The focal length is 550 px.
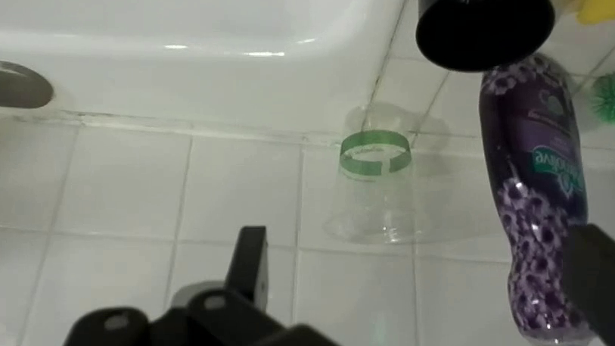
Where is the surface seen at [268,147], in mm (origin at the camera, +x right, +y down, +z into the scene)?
(-37, -25, 542)

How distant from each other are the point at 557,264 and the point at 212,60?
0.292 meters

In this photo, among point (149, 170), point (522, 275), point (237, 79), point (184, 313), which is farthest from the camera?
point (149, 170)

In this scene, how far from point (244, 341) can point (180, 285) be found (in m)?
0.403

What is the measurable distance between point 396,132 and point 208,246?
0.642ft

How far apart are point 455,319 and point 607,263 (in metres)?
0.380

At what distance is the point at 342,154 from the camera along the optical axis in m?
0.486

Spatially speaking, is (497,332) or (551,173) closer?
(551,173)

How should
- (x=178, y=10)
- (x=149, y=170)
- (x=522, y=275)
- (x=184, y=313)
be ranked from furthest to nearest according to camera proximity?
1. (x=149, y=170)
2. (x=178, y=10)
3. (x=522, y=275)
4. (x=184, y=313)

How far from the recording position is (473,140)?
0.535m

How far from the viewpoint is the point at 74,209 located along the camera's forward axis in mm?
501

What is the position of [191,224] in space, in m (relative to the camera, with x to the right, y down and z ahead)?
(-0.105, 0.047, 0.505)

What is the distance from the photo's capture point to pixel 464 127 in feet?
1.694

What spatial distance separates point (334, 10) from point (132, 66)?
0.175m

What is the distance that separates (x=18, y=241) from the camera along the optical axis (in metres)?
0.488

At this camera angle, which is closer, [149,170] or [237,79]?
[237,79]

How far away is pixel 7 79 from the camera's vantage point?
478 millimetres

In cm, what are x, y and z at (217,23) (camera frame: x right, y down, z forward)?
(-6.8, -11.3, 42.1)

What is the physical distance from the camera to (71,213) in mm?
500

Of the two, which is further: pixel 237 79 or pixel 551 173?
pixel 237 79

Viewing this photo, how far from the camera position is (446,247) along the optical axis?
0.522 meters

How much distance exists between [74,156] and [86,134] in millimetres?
24

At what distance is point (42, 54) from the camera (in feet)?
1.459
